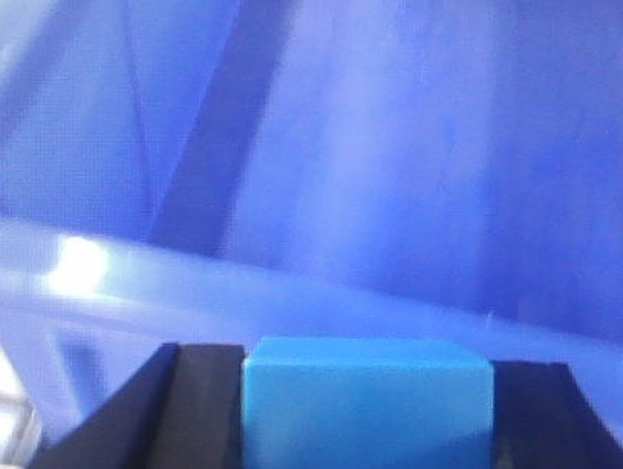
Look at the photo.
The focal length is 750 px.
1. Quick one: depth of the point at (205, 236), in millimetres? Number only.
389
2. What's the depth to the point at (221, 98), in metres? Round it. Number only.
0.45
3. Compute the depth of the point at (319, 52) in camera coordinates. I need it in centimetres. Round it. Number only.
49
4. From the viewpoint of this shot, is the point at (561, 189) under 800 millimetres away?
Yes.
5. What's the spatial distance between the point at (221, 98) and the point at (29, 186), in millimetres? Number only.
227
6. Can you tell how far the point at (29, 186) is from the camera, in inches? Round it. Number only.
9
